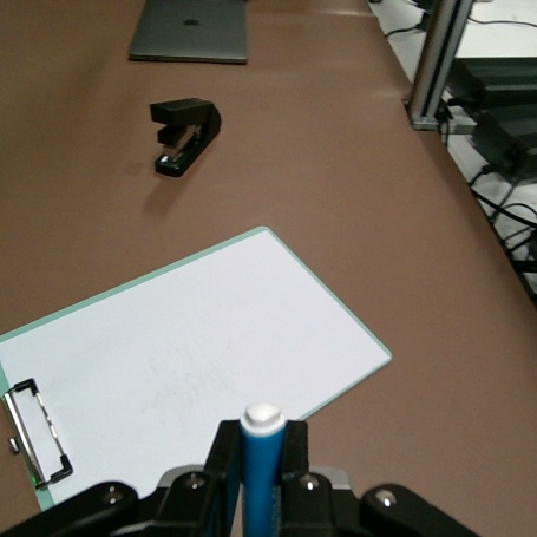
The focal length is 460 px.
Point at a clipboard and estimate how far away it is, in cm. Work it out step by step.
Pixel: (139, 368)
Edge pixels: (16, 439), (340, 302)
Apparent size = sqrt((340 - 16)^2 + (439 - 302)^2) = 352 px
Actual size: about 30.8 cm
Distance from the camera = focal length * actual size / apparent size = 460 * 30.8 / 352 = 40.2 cm
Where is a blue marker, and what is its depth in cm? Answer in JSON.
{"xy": [262, 421], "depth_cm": 14.3}
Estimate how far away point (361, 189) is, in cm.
61.2
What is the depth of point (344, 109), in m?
0.754
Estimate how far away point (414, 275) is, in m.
0.515
